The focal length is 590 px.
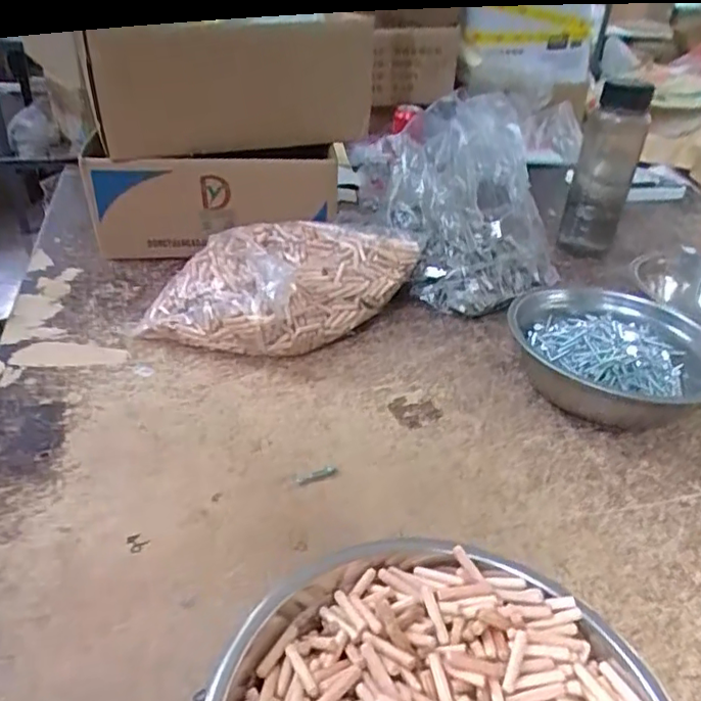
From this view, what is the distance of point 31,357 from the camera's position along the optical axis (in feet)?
1.871

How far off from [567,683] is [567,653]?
0.044 feet

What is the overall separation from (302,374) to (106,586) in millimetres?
268

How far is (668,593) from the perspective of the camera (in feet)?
1.331

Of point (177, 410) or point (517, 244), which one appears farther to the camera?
point (517, 244)

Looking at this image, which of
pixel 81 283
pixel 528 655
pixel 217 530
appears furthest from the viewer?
pixel 81 283

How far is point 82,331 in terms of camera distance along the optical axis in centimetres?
62.1

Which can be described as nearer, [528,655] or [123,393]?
[528,655]

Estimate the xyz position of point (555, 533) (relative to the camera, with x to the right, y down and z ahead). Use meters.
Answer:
(0.153, 0.137, 0.441)

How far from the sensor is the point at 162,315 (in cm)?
59.5

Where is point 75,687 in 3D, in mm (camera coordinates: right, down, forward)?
(-150, 184, 323)

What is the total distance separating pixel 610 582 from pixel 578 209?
632mm

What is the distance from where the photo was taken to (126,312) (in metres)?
0.659

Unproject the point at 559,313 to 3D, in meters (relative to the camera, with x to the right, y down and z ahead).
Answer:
(0.223, -0.040, 0.631)

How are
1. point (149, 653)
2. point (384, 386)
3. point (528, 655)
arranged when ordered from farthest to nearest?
point (384, 386)
point (149, 653)
point (528, 655)

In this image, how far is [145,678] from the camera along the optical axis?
1.079 ft

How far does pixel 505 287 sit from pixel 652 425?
258 mm

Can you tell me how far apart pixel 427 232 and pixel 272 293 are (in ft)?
0.859

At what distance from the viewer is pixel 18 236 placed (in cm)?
236.2

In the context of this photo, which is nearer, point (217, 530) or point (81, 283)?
point (217, 530)

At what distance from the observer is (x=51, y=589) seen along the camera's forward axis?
371 mm

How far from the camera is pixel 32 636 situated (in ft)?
1.129

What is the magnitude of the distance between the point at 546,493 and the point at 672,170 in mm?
2312
